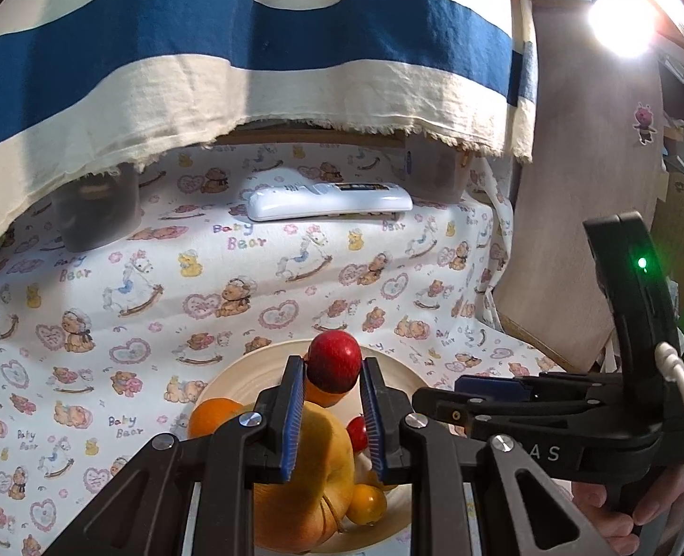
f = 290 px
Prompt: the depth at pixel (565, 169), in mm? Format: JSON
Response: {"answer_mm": 266}

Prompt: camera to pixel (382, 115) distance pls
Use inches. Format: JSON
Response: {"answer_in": 6.9}

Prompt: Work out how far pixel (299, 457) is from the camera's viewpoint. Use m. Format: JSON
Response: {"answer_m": 0.105}

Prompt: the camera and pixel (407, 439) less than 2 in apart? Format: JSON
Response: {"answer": false}

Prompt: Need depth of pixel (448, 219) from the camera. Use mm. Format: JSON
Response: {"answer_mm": 301}

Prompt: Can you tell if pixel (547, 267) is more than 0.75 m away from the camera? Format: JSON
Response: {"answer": false}

